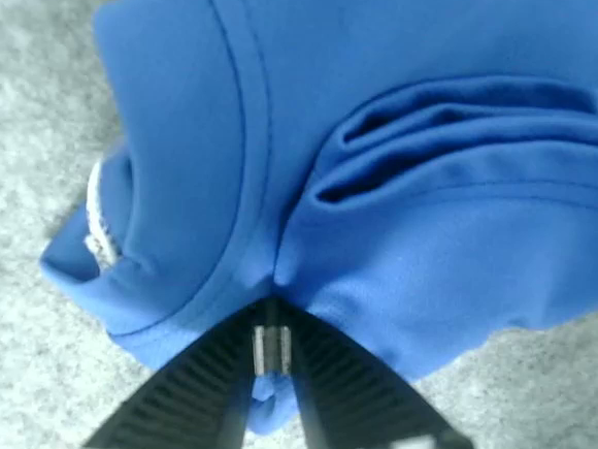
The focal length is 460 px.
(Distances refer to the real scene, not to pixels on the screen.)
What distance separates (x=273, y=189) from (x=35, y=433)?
11.9cm

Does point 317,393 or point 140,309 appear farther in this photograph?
point 140,309

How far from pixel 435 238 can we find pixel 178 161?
6.6 cm

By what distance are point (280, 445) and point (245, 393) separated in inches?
3.02

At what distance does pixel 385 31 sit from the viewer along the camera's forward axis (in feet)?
0.33

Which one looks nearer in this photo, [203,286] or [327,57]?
[327,57]

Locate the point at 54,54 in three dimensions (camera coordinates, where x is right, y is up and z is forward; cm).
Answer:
(-5.1, 3.5, 9.8)

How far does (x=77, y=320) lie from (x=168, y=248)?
0.140 feet

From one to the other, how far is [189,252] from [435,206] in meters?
0.06

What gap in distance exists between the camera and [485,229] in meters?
0.12

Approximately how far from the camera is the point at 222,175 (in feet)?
0.36

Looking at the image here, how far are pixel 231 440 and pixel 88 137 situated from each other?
2.89 inches

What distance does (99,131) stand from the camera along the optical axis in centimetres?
10.7

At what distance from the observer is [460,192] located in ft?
0.38

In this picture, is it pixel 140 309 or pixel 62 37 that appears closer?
pixel 62 37

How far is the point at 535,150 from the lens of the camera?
112 millimetres

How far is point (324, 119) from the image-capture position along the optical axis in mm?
107

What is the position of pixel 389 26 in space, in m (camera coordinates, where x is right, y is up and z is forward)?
(0.019, 0.042, 0.100)

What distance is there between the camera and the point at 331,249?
12.1 centimetres

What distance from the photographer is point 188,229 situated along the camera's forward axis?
11.3 centimetres

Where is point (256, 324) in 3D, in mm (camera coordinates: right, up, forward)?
(-11, -25, 118)
